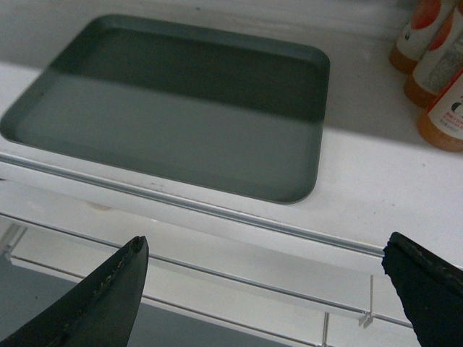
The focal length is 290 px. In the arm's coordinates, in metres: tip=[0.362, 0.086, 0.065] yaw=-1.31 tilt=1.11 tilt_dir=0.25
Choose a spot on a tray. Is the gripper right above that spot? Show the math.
Tray: at (218, 110)
Going straight down, the gripper lands at: (246, 313)
Offset right in the picture ~ -0.033 m
Offset up in the picture ~ 0.218 m
Picture right, in the arm's axes = (cos(yaw), sin(yaw)) = (cos(-1.31), sin(-1.31)) = (0.258, -0.966)
Picture up, in the arm's axes = (-sin(yaw), cos(yaw)) = (0.966, 0.258)
Move = offset right * picture right + offset up * picture up = -0.033 * (0.258, -0.966) + 0.218 * (0.966, 0.258) = (0.202, 0.088) m
New position = tip + move = (0.362, 0.086) + (0.202, 0.088) = (0.564, 0.174) m
Distance to move = sqrt(0.202**2 + 0.088**2) = 0.220 m
Lined up (within 0.02 m)? 0.220 >= 0.02, so no
